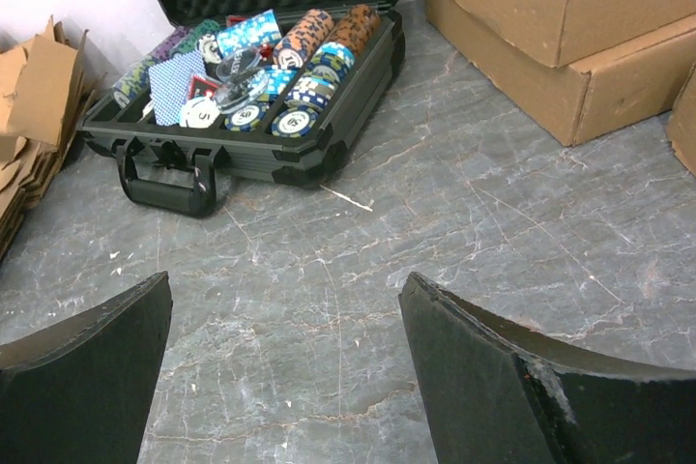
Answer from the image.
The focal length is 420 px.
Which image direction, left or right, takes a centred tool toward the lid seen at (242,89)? left
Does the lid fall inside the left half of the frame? yes
